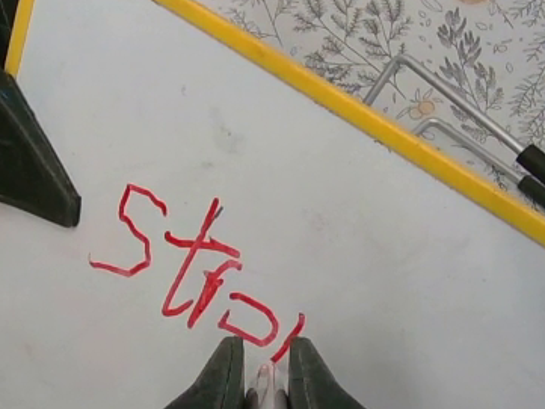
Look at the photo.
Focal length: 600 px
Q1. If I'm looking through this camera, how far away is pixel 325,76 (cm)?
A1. Depth: 43.1 cm.

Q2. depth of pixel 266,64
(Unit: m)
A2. Roughly 0.182 m.

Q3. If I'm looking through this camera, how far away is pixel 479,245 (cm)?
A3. 16.1 cm from the camera.

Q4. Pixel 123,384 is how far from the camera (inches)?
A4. The depth is 9.0 in.

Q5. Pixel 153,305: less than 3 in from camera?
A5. no

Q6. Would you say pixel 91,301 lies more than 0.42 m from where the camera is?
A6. no

